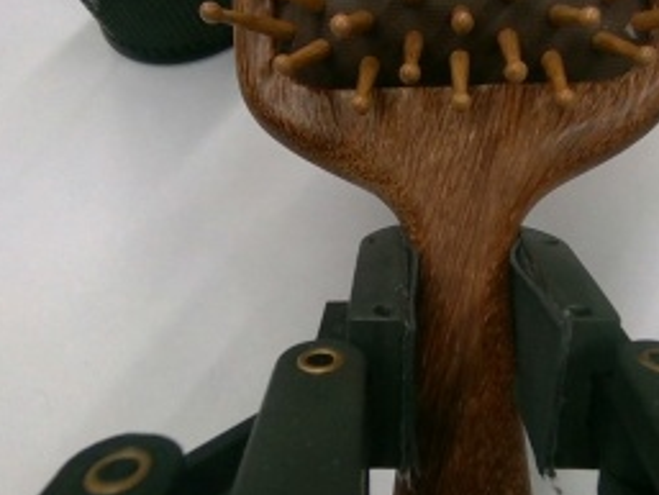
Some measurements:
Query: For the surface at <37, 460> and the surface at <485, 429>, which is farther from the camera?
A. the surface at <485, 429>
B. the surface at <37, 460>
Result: B.
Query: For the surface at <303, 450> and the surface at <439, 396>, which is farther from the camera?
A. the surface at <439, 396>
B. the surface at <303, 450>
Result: A.
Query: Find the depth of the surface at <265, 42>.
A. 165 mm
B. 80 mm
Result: B.
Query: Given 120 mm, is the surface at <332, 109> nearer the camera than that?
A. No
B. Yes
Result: B.
